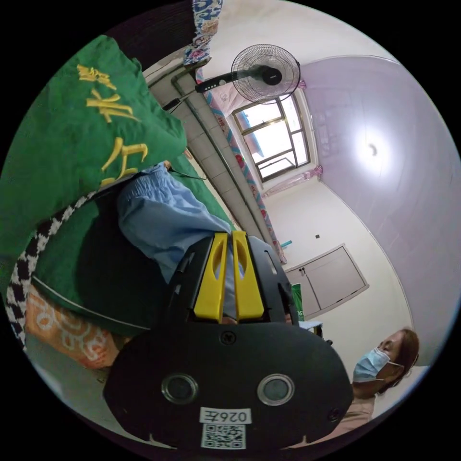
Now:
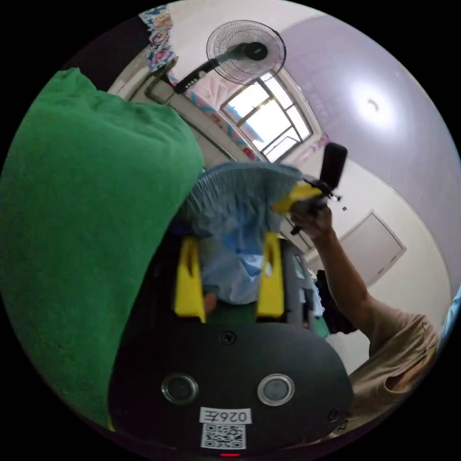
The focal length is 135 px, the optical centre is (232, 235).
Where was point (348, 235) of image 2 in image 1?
[314, 260]
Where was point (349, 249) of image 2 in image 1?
[312, 273]
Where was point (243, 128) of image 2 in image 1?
[247, 138]
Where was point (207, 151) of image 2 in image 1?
[206, 148]
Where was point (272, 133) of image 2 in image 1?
[272, 150]
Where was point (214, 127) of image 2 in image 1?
[217, 128]
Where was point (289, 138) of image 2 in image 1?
[286, 160]
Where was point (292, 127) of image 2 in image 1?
[292, 150]
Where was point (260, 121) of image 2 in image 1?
[265, 136]
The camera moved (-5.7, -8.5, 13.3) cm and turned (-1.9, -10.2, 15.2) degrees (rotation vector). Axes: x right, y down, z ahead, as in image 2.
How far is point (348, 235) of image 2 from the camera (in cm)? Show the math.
Match in image 1: (314, 260)
Lens distortion: too large to triangulate
Depth ~ 233.0 cm
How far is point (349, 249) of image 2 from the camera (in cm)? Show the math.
Match in image 1: (312, 273)
Lens distortion: too large to triangulate
Depth ~ 222.6 cm
